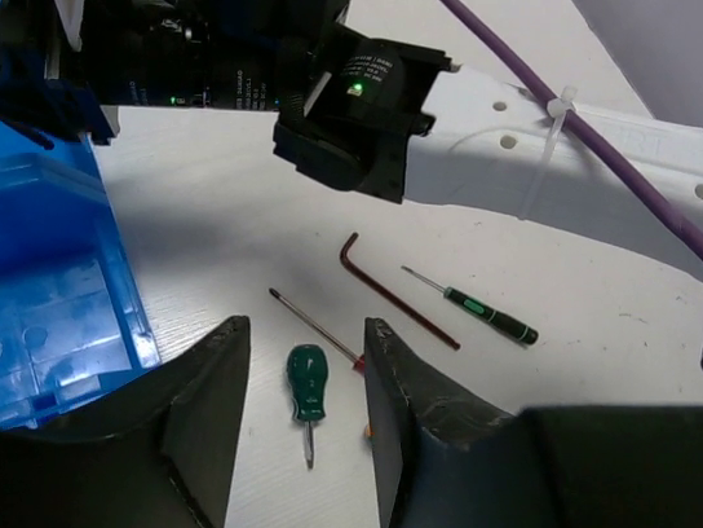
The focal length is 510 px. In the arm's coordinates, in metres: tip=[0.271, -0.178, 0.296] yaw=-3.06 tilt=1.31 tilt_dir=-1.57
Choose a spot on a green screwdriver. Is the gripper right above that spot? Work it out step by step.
Green screwdriver: at (306, 383)
Spot straight below the gripper: (215, 429)
Gap right in the picture ≈ 0.065 m
Gap up in the picture ≈ 0.036 m
Picture right, in the arm's axes = (cos(yaw), sin(yaw)) = (cos(-3.06), sin(-3.06)) = (-0.997, -0.082)
Picture up, in the arm's axes = (-sin(yaw), cos(yaw)) = (0.082, -0.997)
Move = gap right × picture right + gap up × picture up = 0.065 × (-0.997, -0.082) + 0.036 × (0.082, -0.997) = (-0.062, -0.041) m
Target = tip + move = (0.271, -0.178) + (-0.062, -0.041) = (0.209, -0.219) m
Length of the move = √((-0.062)² + (-0.041)²) = 0.074 m
Lined up (within 0.02 m)? 0.074 ≥ 0.02, so no
